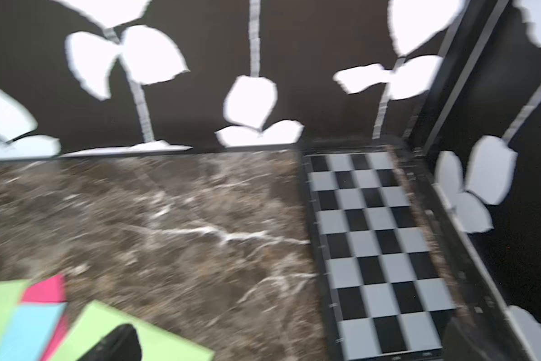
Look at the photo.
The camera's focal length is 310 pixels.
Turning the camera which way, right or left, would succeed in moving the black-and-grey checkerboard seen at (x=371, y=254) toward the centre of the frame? Right
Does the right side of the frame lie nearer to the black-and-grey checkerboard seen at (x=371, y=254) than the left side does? Yes
